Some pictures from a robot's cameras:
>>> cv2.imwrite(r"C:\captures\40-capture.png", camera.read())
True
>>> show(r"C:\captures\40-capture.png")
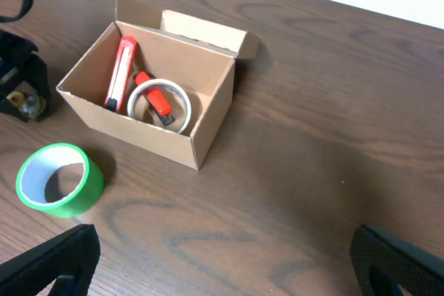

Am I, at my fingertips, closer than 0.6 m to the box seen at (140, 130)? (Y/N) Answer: Y.
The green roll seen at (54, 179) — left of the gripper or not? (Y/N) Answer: Y.
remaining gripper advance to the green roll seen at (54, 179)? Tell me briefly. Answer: 0.256 m.
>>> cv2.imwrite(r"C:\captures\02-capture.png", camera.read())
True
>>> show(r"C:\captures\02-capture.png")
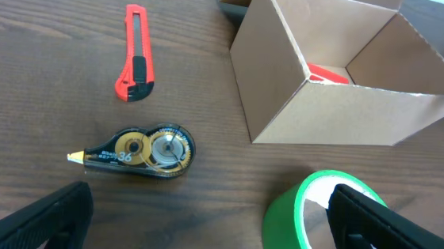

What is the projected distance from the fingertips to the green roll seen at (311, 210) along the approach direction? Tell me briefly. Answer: Estimated 0.112 m.
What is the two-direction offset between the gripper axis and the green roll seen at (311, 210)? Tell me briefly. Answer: Shift it 0.101 m right and 0.131 m down.
